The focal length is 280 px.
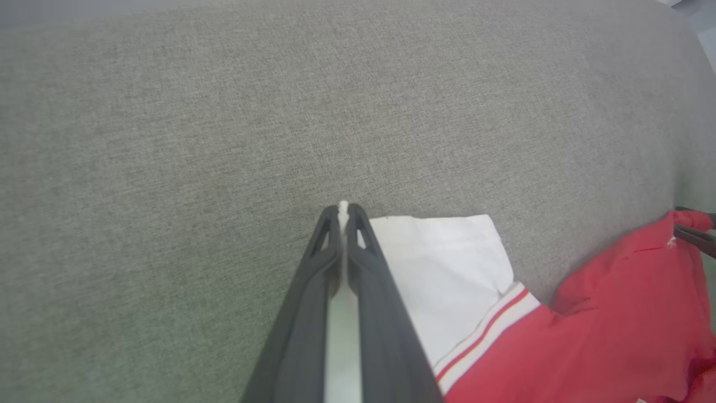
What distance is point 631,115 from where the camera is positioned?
0.263 m

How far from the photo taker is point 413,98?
0.190 meters

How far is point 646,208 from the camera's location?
24.3cm

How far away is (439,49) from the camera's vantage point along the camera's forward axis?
0.209m

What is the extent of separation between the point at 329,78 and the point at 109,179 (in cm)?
13.2

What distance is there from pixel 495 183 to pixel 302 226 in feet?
0.448

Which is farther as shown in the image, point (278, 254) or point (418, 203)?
point (418, 203)

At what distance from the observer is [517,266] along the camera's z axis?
18.6 centimetres

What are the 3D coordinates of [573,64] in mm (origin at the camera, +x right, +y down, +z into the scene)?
(206, -121, 253)

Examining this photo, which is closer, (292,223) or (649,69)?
(292,223)

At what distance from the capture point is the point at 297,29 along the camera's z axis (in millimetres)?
182

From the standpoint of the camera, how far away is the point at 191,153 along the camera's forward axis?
14.5 cm

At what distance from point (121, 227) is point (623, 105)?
0.416 metres

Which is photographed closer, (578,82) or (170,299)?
(170,299)

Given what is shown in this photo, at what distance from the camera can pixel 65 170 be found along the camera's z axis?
0.128m

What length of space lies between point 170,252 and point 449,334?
15.7cm

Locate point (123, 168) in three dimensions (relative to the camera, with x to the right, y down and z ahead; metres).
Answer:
(-0.117, -0.012, 0.135)
